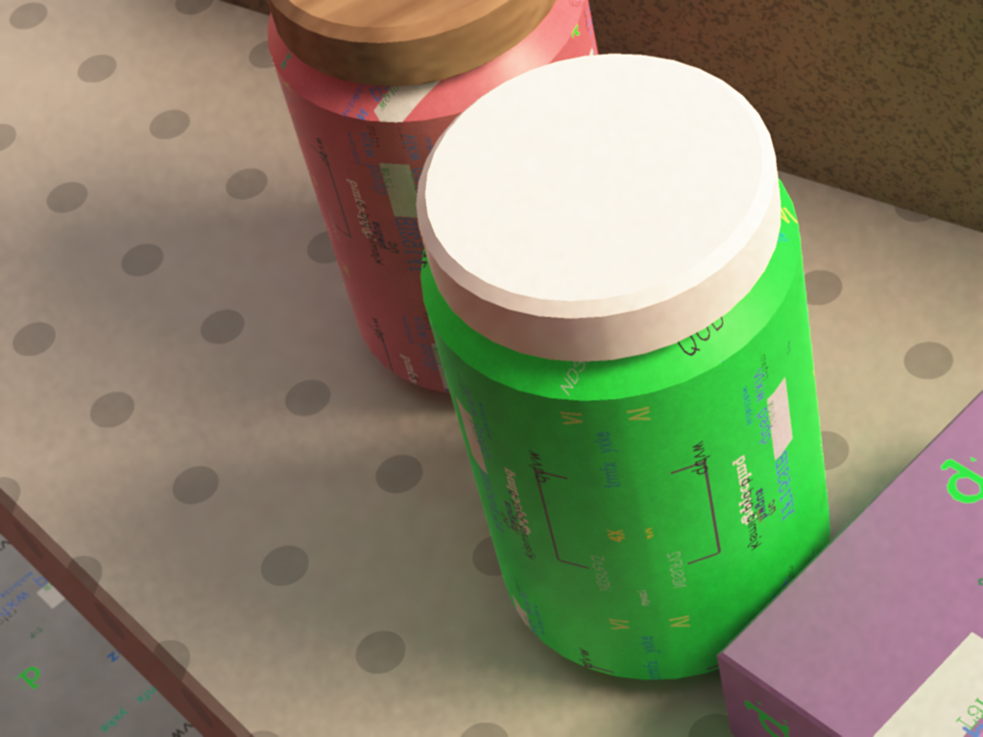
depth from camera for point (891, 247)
I'd estimate 0.541 m.
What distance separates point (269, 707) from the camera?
I'd estimate 0.491 m.
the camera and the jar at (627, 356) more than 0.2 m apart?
Yep
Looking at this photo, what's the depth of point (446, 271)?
Point (446, 271) sits about 0.407 m away.
